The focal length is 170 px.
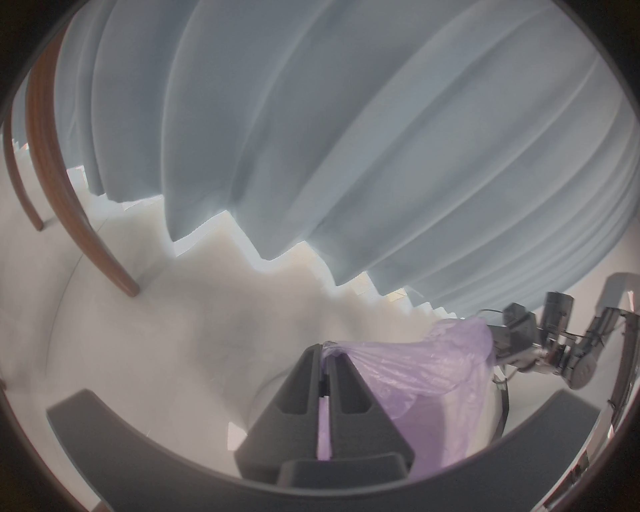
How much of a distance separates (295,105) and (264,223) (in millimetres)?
226

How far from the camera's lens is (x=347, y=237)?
41.0cm

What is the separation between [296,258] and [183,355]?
0.352m

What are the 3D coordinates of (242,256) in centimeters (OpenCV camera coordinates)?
(-18.5, -0.1, 39.4)

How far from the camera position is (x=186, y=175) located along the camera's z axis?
205mm

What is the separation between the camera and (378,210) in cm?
33.3

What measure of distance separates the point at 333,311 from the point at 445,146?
444 millimetres

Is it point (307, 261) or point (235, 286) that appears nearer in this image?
point (235, 286)

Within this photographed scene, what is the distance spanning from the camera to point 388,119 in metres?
0.176

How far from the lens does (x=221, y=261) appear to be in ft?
1.180

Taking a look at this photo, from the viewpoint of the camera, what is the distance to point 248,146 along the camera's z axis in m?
0.272

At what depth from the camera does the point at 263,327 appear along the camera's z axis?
1.110 feet

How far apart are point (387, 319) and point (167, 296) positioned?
2.097ft

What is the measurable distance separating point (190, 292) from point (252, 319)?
138 millimetres

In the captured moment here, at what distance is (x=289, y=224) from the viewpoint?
31.8 centimetres

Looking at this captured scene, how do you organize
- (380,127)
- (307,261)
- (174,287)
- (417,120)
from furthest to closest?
(307,261)
(174,287)
(417,120)
(380,127)

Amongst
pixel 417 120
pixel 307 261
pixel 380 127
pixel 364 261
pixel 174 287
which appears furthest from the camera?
pixel 307 261

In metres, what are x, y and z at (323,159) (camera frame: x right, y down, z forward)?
(0.005, -0.133, 0.216)

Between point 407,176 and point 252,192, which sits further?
point 252,192

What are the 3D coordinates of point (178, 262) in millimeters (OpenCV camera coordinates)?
(-297, 11, 301)

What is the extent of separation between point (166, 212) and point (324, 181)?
26.0cm

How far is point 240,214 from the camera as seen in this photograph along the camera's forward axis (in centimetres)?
38.7
